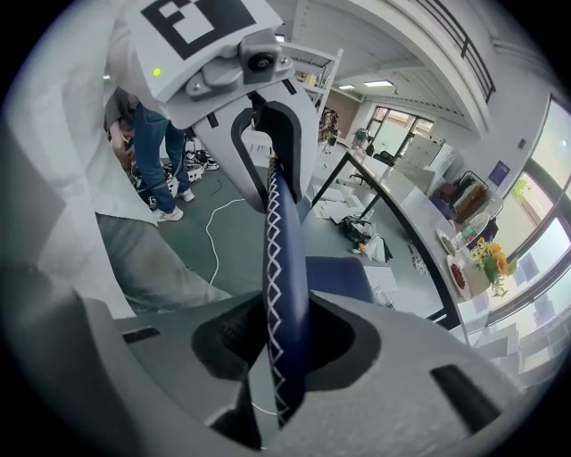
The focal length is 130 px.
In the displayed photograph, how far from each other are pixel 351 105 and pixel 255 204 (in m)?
7.714

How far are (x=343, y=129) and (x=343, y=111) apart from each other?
0.933 meters

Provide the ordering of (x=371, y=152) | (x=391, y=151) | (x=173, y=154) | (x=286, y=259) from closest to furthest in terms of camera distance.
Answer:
(x=286, y=259), (x=173, y=154), (x=391, y=151), (x=371, y=152)

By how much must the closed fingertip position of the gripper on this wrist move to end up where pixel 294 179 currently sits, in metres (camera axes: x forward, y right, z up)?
(0.013, 0.015, 0.093)

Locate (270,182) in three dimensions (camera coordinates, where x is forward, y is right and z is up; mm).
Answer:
(117, -14, 37)

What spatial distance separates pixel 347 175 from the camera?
3.237 meters

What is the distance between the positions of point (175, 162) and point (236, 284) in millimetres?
1118

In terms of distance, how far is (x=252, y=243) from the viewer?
102.8 cm

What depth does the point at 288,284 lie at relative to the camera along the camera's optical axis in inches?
2.46

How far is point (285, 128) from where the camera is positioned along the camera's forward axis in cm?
11.3

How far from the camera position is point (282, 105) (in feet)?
0.291

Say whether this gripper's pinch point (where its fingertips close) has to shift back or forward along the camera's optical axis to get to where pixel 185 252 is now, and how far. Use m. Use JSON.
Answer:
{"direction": "forward", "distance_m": 0.730}

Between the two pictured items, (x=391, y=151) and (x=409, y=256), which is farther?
(x=391, y=151)

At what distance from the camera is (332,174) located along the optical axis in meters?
0.986

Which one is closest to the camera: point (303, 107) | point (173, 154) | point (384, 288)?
point (303, 107)

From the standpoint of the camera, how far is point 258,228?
3.729 ft

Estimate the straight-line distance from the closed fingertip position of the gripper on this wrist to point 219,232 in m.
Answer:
1.048

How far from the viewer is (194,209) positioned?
110.0 cm

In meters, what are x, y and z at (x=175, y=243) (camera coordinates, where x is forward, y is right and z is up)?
(0.853, -0.845, -0.148)

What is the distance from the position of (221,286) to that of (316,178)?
198.1 centimetres

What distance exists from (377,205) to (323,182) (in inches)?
41.31

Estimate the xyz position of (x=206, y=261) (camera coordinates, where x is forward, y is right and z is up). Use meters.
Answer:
(0.841, -0.555, -0.259)

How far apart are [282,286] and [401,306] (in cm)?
151.1

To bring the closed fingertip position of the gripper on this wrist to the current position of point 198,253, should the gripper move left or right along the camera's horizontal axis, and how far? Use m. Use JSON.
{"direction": "left", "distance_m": 0.622}

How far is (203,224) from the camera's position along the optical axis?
1024 millimetres

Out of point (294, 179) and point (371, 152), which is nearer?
point (294, 179)

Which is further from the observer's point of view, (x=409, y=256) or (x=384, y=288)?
(x=409, y=256)
